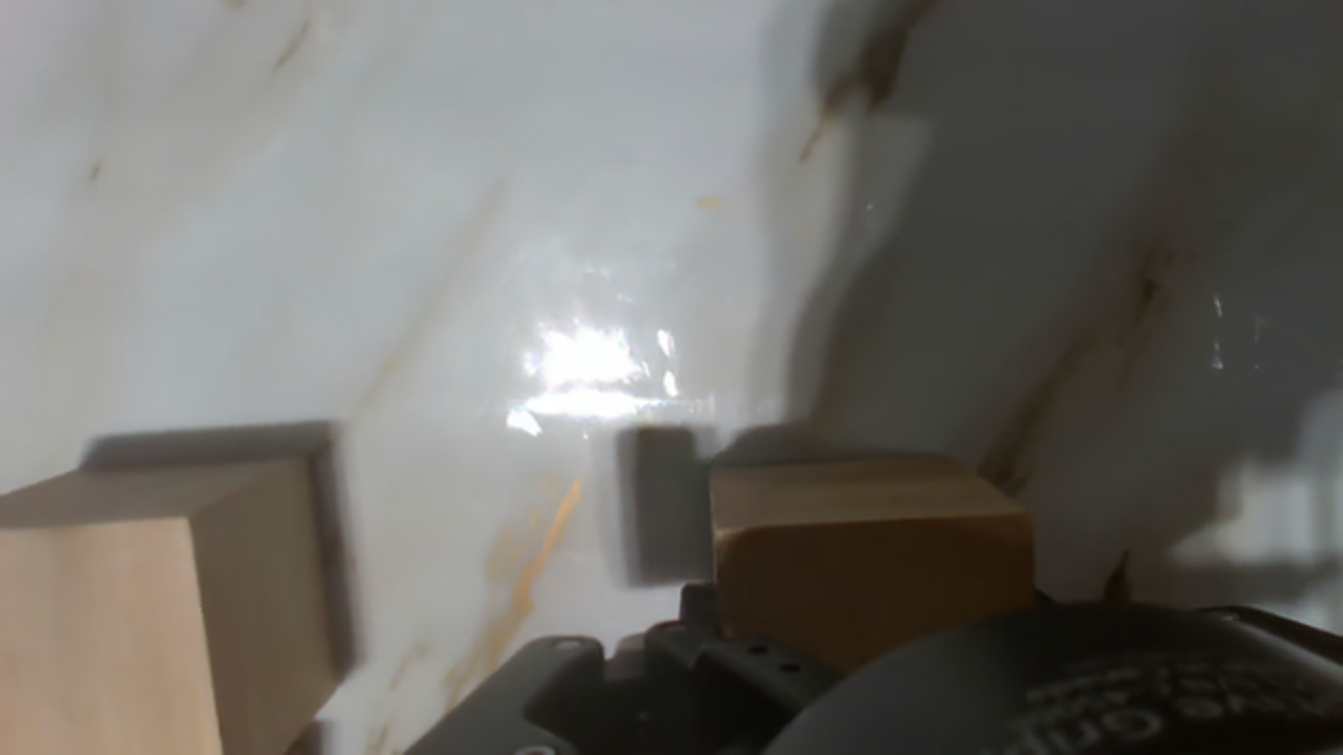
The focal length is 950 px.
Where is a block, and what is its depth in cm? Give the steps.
Position in the image: (873, 552)
Endpoints: (717, 575), (1033, 553)
Span in the image = √((1033 − 717)² + (575 − 553)²) = 317 px
Real span ≈ 5.7 cm
Distance = focal length × real span / span in the image = 950 × 5.7 / 317 = 17.1 cm
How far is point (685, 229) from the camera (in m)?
0.223
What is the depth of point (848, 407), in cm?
22.8
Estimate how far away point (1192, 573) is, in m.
0.233
